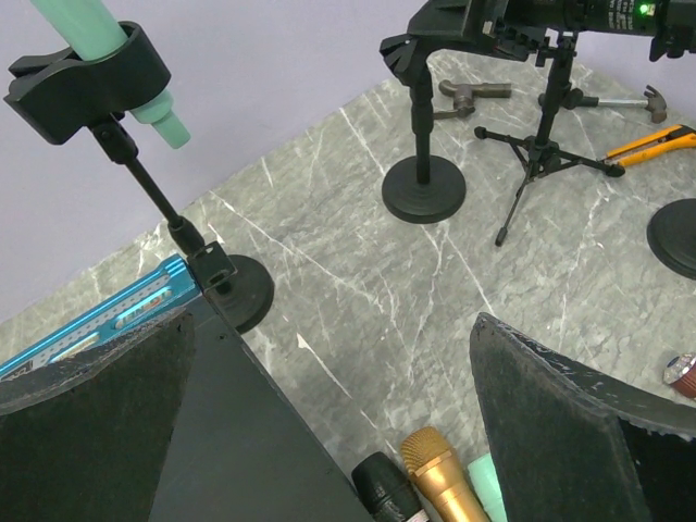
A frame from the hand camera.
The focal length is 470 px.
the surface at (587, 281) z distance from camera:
52.6 cm
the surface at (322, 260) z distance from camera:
59.0 cm
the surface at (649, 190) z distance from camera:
58.1 cm
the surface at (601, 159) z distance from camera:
61.8 cm
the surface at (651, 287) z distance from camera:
51.1 cm
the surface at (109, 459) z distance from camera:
9.6 cm
